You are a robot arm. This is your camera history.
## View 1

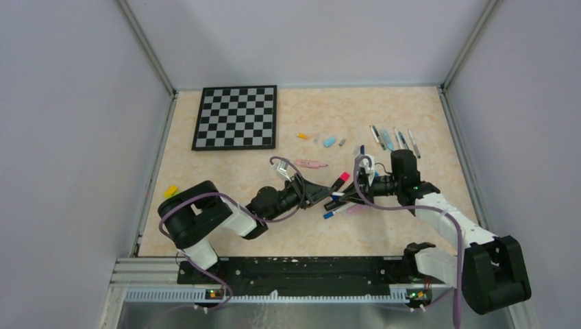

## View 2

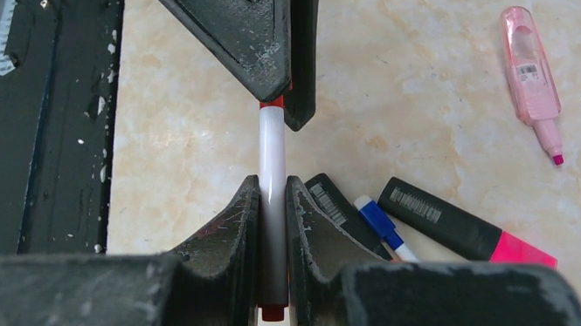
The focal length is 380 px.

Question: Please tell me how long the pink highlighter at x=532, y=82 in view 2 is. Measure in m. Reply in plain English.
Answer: Somewhere around 0.117 m.

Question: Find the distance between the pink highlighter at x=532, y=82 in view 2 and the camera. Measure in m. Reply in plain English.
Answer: Somewhere near 0.266 m.

